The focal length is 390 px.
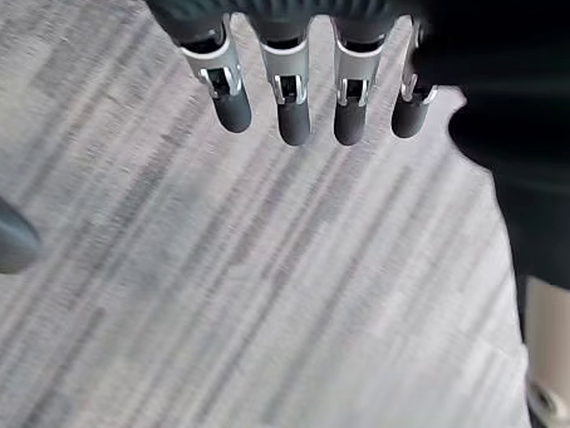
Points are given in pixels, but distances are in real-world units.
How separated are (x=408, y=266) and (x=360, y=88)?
0.517 meters

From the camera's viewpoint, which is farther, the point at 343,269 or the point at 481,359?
the point at 481,359

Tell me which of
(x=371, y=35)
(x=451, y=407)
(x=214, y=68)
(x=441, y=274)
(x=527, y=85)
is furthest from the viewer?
(x=451, y=407)

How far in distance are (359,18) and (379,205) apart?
50.3cm

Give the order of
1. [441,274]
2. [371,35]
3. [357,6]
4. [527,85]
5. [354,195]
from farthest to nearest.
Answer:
[441,274], [354,195], [371,35], [357,6], [527,85]

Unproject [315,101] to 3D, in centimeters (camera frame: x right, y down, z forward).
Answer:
(4.0, -14.3, 48.9)

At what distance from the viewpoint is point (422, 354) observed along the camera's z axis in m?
0.683

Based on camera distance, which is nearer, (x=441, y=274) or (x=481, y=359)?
(x=441, y=274)

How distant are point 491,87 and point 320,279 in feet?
1.662

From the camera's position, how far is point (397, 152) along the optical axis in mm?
558

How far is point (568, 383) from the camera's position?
68mm

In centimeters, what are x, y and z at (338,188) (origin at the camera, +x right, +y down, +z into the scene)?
(7.5, -3.5, 53.0)

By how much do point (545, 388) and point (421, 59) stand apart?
66 millimetres

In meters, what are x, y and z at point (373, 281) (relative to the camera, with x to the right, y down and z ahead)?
(0.138, 0.104, 0.591)

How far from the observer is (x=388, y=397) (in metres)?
0.667

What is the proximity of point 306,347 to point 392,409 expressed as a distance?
249 millimetres

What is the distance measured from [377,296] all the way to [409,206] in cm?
15.0

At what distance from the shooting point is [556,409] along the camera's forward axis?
2.82 inches

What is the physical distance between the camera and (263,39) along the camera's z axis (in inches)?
4.49

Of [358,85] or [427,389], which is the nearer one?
[358,85]

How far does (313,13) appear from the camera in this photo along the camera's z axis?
78 mm

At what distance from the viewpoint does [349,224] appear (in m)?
0.550

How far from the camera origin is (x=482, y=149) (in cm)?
6.1
